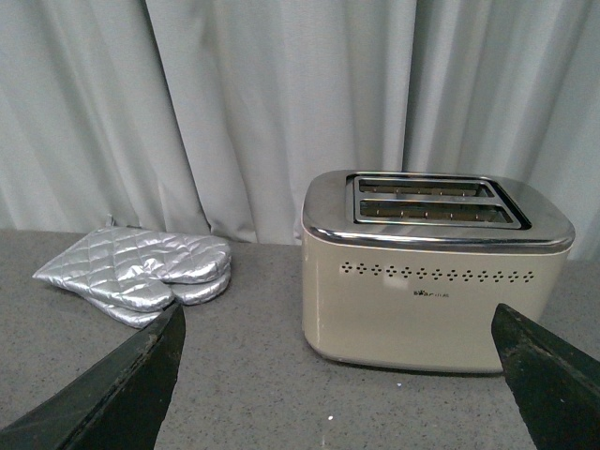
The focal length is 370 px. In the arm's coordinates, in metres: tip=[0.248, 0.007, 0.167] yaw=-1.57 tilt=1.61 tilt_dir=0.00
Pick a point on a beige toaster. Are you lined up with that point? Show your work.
Beige toaster: pixel (431, 272)
Going straight down, the gripper lands: below the picture
Error right in the picture ≈ 0.104 m
Error up in the picture ≈ 0.196 m
Picture right, in the arm's axes = (cos(yaw), sin(yaw)) = (cos(-1.57), sin(-1.57)) = (0.001, -1.000)
Picture up, in the arm's axes = (-sin(yaw), cos(yaw)) = (1.000, 0.001)
Move = error right · picture right + error up · picture up = 0.104 · (0.001, -1.000) + 0.196 · (1.000, 0.001) = (0.196, -0.104) m
Target = tip + move = (0.248, 0.007) + (0.196, -0.104) = (0.444, -0.097) m
Length of the move = √(0.196² + (-0.104)²) = 0.222 m
Lined up (within 0.02 m)? 0.222 ≥ 0.02, so no
